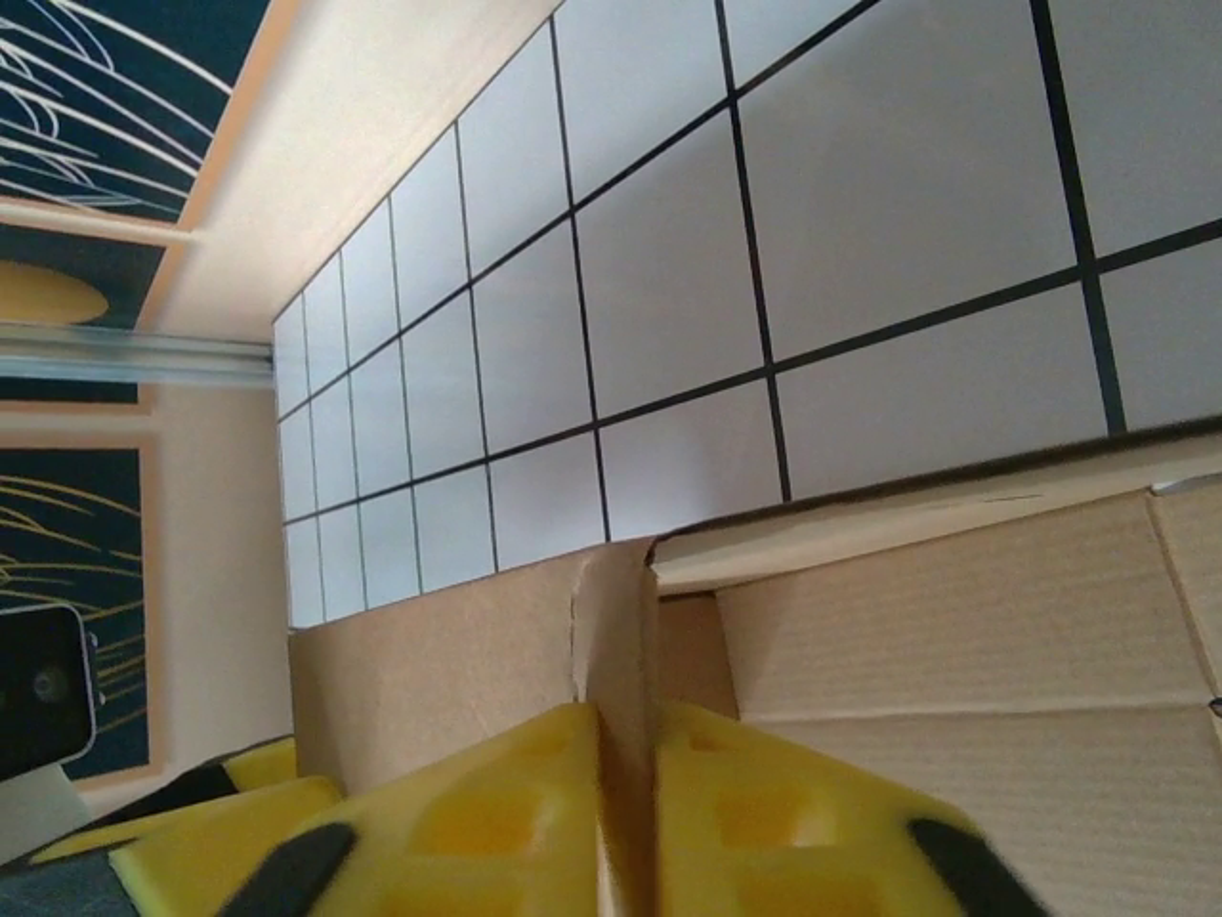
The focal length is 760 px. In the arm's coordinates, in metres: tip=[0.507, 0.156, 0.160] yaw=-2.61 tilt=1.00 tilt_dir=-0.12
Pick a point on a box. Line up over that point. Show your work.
Box: at (990, 635)
Where the gripper would land: (1080, 628)
Error right in the image: about -0.022 m
Error up in the image: about -0.004 m
Image right, in the arm's axes = (cos(yaw), sin(yaw)) = (cos(-2.61), sin(-2.61)) = (-0.862, -0.507)
Image up, in the arm's axes = (-sin(yaw), cos(yaw)) = (0.507, -0.862)
Move = error right * image right + error up * image up = -0.022 * (-0.862, -0.507) + (-0.004) * (0.507, -0.862) = (0.017, 0.015) m
Goal = tip + move = (0.507, 0.156) + (0.017, 0.015) = (0.524, 0.171) m
Distance to move = sqrt(0.017^2 + 0.015^2) = 0.023 m
Lined up before moving (within 0.02 m)? 0.023 >= 0.02, so no
